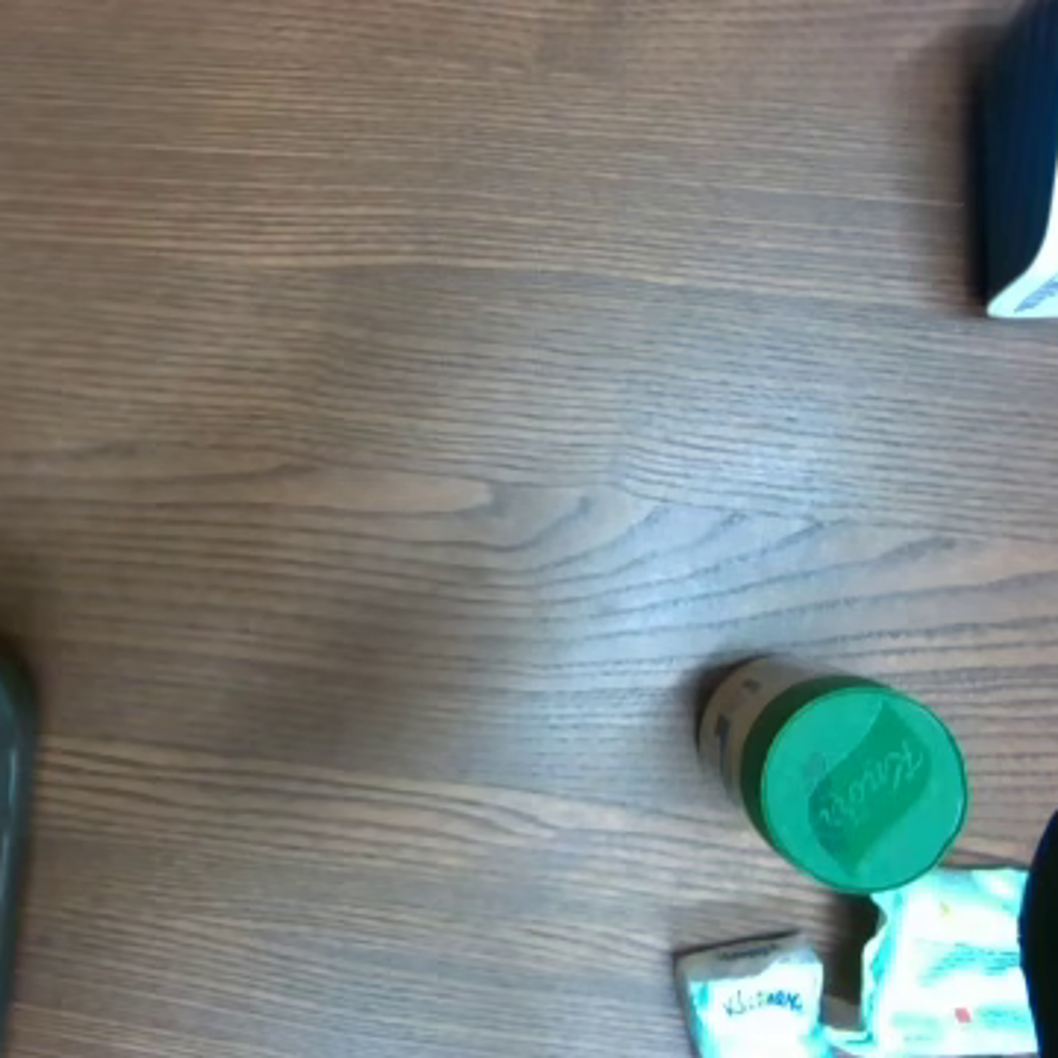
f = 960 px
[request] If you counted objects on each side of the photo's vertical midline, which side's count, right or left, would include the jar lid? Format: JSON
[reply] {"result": "right"}
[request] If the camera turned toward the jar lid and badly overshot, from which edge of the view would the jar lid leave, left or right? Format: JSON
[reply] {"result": "left"}
